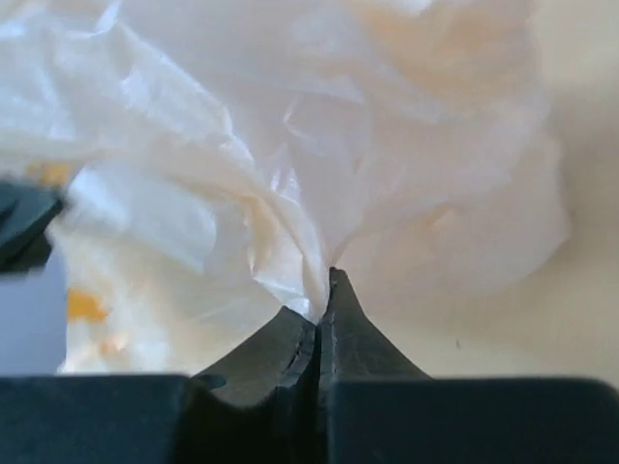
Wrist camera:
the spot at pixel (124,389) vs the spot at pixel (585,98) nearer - The spot at pixel (124,389)
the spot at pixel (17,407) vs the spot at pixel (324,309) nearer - The spot at pixel (17,407)
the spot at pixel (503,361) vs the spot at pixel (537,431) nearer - The spot at pixel (537,431)
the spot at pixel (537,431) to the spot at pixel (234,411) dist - 24 mm
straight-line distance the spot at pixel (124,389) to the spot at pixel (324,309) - 78 mm
